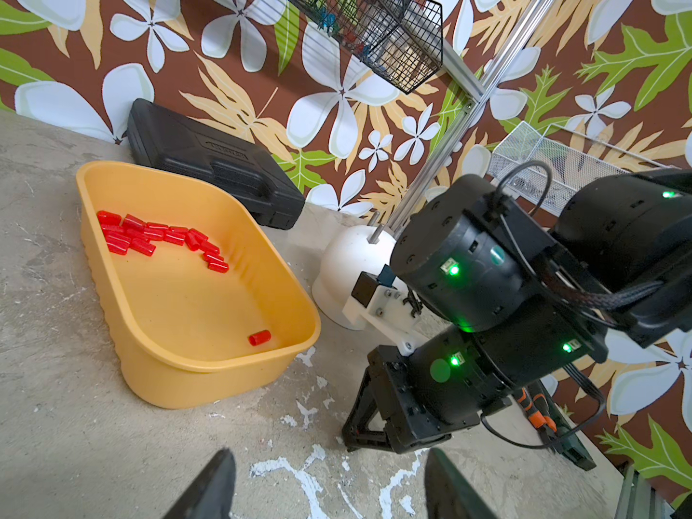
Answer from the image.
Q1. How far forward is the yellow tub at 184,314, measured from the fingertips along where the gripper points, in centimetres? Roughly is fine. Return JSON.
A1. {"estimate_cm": 20}

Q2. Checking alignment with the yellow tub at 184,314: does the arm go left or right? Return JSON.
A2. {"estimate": "left"}

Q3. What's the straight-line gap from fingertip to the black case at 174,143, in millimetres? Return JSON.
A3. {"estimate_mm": 448}

